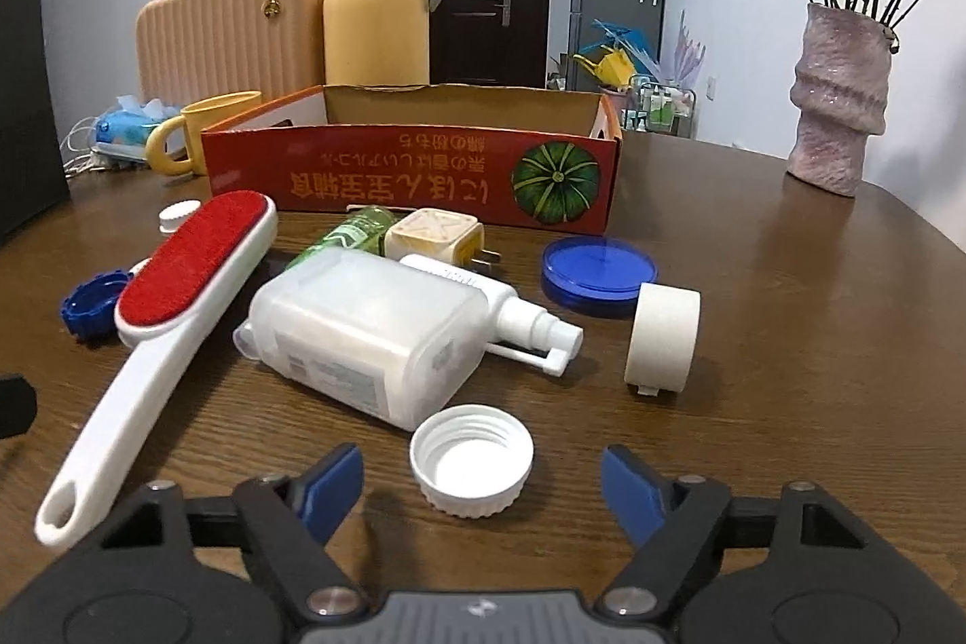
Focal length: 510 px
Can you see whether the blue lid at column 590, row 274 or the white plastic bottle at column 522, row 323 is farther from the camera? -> The blue lid.
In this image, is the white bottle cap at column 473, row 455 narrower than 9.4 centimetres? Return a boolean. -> True
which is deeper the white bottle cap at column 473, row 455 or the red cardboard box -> The red cardboard box.
